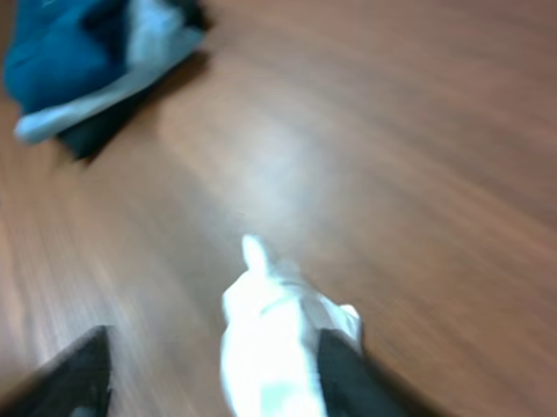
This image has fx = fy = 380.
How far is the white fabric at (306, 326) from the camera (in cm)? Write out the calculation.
Physical span ≈ 10.2 cm
Edges: (228, 326), (360, 326)
Span in the image = 360 − 228 = 132 px
Depth = focal length × physical span ÷ span in the image = 380 × 10.2 ÷ 132 = 29.4 cm
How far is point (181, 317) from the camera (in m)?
0.34
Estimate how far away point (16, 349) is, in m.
0.40
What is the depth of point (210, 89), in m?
0.44
